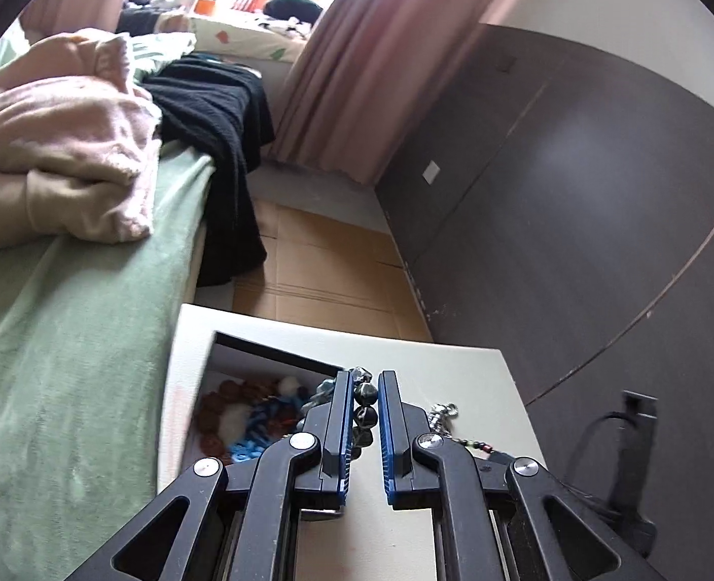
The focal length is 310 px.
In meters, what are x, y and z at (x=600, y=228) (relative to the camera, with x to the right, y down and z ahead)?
(0.603, -0.160, 0.591)

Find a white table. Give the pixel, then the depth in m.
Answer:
(441,368), 0.369 m

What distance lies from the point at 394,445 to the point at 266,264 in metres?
0.971

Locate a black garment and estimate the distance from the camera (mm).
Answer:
(218, 139), 496 mm

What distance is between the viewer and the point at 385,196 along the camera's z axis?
5.278 feet

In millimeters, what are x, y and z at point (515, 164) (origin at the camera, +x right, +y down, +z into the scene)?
(515, -415, 865)

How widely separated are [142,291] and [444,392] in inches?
13.69

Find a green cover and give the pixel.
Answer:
(72, 312)

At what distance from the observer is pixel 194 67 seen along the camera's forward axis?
0.698 metres

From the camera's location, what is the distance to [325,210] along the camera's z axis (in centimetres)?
137.5

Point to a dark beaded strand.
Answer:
(366, 402)

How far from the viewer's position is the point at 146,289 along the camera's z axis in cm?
26.3

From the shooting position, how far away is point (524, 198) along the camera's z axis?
825mm

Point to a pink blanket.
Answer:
(57, 149)

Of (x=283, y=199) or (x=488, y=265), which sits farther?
(x=283, y=199)

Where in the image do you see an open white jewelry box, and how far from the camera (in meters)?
[259, 368], 0.226 meters

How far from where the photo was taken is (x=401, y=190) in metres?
1.474

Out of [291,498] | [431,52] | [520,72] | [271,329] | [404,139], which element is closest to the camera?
[291,498]

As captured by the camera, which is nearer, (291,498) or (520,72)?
(291,498)

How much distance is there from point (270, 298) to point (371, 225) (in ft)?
2.401

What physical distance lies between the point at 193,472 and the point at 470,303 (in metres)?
0.997

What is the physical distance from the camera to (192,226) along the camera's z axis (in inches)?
14.86

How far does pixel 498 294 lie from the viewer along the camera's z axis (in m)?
0.869
